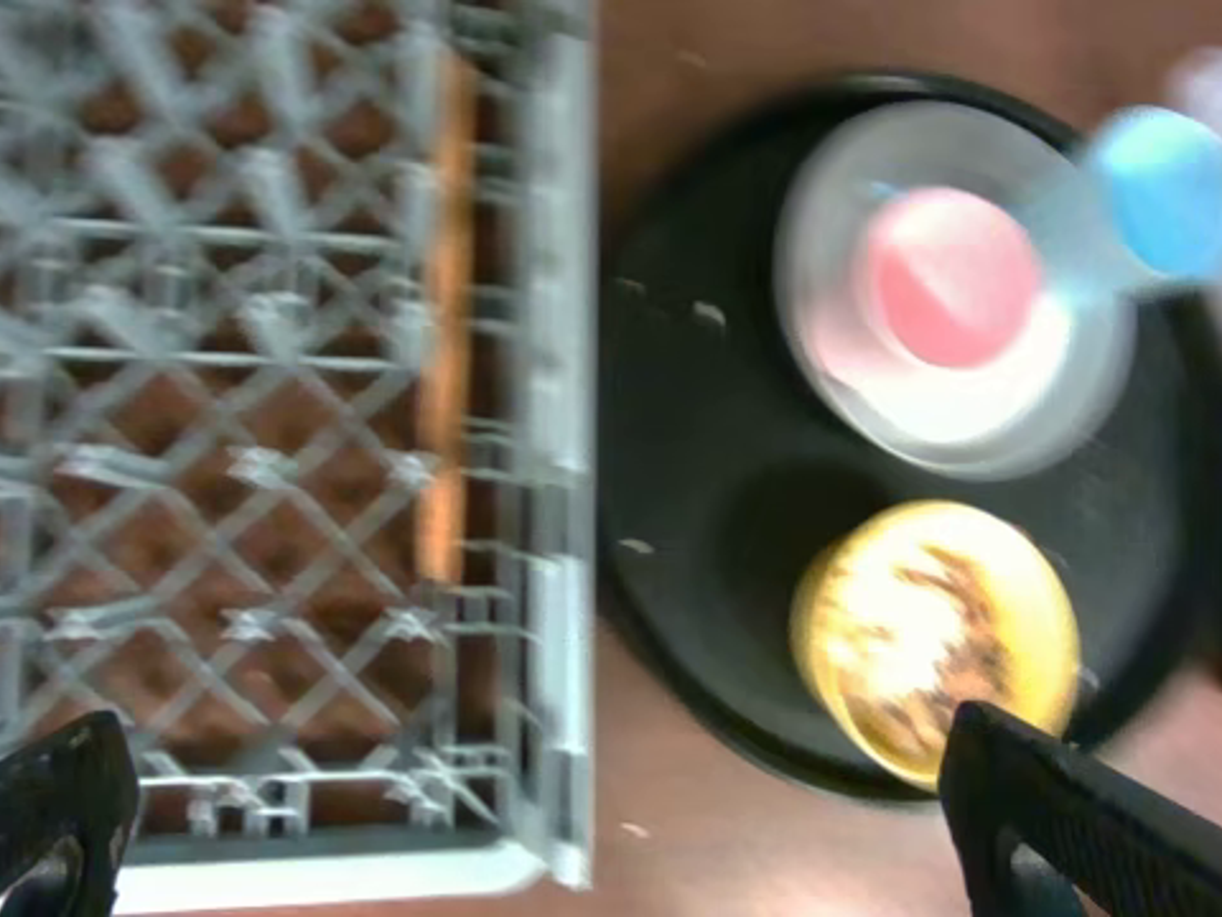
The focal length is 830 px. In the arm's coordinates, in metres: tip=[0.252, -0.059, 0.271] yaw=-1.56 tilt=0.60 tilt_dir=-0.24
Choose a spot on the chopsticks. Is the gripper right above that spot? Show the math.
Chopsticks: pixel (449, 332)
Where the gripper would land: (435, 614)
Gap right in the image ≈ 0.002 m
Gap up in the image ≈ 0.121 m
Image right, in the arm's axes = (cos(yaw), sin(yaw)) = (cos(-1.56), sin(-1.56)) = (0.011, -1.000)
Image up, in the arm's axes = (-sin(yaw), cos(yaw)) = (1.000, 0.011)
Move = gap right · image right + gap up · image up = 0.002 · (0.011, -1.000) + 0.121 · (1.000, 0.011) = (0.121, -0.001) m
Target = tip + move = (0.252, -0.059) + (0.121, -0.001) = (0.373, -0.060) m
Distance to move = √(0.121² + (-0.001)²) = 0.121 m
Lined up (within 0.02 m)? 0.121 ≥ 0.02, so no
